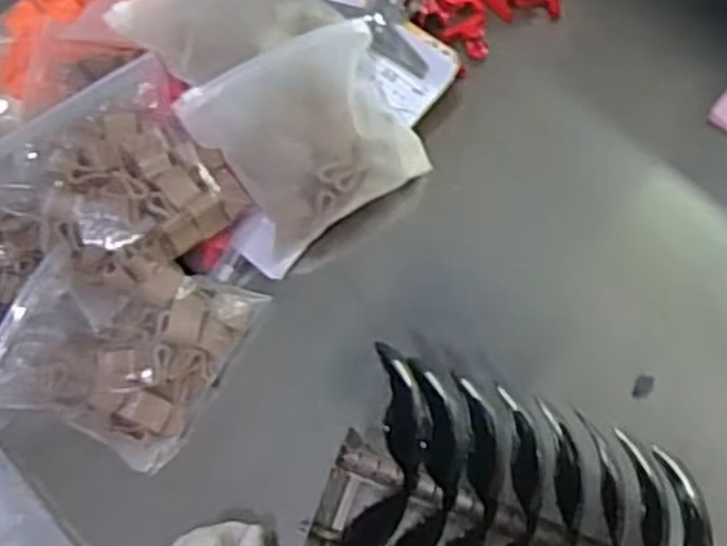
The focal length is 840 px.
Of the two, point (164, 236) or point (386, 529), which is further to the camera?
point (164, 236)

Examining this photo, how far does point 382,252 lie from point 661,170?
0.752 ft

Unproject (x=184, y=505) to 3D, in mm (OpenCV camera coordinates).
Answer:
(-116, 153, 589)

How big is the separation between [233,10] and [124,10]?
0.264 ft

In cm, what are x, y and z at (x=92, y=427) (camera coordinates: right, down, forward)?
(-17.4, 9.9, 58.3)

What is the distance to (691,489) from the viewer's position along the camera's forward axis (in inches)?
17.74

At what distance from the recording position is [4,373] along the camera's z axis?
1.947 feet

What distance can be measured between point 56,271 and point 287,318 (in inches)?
6.18

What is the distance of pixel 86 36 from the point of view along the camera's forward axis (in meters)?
0.659

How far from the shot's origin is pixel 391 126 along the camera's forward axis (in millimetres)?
594

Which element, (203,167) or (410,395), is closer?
(410,395)

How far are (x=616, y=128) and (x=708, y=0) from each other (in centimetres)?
13.1

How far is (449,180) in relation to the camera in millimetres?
626

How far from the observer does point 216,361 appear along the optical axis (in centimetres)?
59.3

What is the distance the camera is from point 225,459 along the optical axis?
0.603 m

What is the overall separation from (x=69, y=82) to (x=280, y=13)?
0.173 m

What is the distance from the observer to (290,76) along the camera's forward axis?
588mm

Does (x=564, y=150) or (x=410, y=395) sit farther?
(x=564, y=150)

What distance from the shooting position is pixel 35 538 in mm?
727

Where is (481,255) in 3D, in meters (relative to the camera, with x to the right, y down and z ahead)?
(0.089, -0.014, 0.618)

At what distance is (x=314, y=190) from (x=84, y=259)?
0.516 ft
